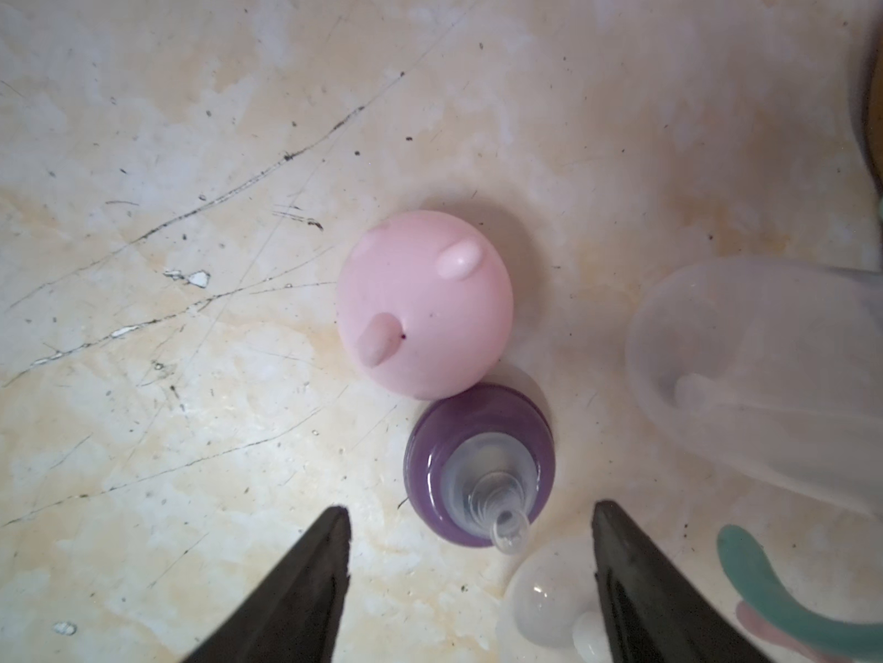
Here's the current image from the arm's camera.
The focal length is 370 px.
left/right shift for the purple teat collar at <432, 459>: left by 1.5 centimetres
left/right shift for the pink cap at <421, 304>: left by 1.5 centimetres
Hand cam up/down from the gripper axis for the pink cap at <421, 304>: up
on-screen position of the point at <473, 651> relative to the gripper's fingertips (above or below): below
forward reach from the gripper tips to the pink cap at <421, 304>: 4.1 centimetres
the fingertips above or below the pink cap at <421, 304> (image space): below
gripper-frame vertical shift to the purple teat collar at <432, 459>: down by 2.4 centimetres
